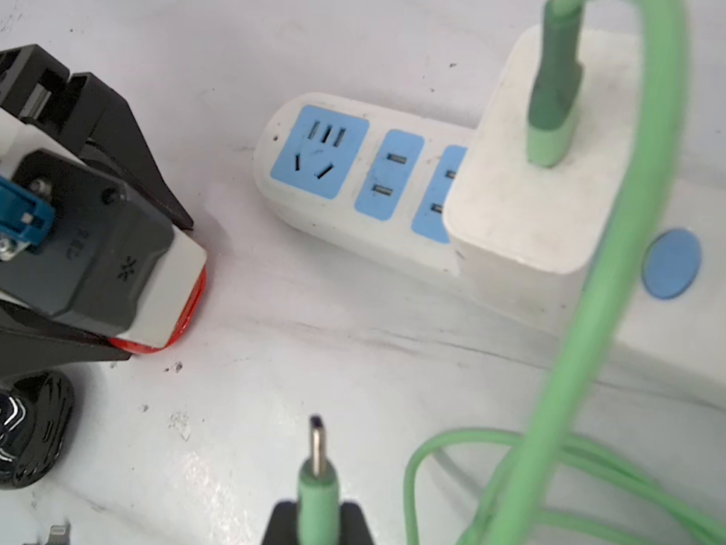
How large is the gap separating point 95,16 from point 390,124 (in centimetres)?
26.7

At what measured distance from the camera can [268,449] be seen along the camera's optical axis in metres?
0.199

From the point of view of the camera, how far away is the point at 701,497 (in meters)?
0.155

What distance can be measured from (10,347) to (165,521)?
92mm

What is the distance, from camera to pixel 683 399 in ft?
0.537

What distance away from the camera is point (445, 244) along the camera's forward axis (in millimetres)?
171

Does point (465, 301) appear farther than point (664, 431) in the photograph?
Yes

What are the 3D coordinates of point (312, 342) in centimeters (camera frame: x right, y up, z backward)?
(-2.2, -2.6, -20.6)

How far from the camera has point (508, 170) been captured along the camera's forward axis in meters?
0.113

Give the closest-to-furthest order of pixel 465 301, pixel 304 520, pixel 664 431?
pixel 304 520 < pixel 664 431 < pixel 465 301

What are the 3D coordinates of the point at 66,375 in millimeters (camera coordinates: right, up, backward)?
(-151, -49, -243)

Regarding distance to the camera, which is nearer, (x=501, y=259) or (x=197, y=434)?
(x=501, y=259)

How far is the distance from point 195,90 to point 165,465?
18.5 cm

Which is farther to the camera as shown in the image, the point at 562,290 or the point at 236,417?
the point at 236,417

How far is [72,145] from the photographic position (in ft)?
0.527

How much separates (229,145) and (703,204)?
0.199 m

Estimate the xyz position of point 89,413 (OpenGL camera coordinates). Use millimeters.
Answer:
(-132, -63, -231)

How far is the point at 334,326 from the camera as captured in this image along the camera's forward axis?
205 millimetres

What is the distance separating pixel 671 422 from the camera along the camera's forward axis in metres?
0.163

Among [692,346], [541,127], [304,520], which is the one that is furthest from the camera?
[692,346]

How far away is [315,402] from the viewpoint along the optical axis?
0.650 ft

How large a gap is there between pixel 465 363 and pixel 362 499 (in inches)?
2.32

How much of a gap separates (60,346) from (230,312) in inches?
2.75
